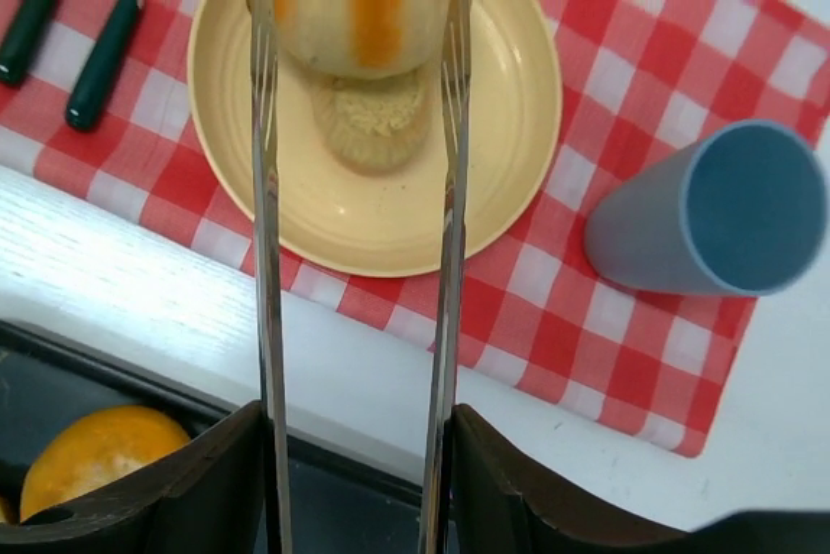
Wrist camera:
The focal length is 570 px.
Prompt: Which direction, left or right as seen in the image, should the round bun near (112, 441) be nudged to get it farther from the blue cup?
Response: Left.

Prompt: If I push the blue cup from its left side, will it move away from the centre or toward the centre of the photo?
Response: Away from the centre.

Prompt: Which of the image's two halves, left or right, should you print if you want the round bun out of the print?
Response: Right.

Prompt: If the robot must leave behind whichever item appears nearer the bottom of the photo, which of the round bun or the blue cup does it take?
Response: The blue cup.

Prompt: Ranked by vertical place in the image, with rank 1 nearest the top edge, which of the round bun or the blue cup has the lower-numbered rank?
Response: The blue cup.

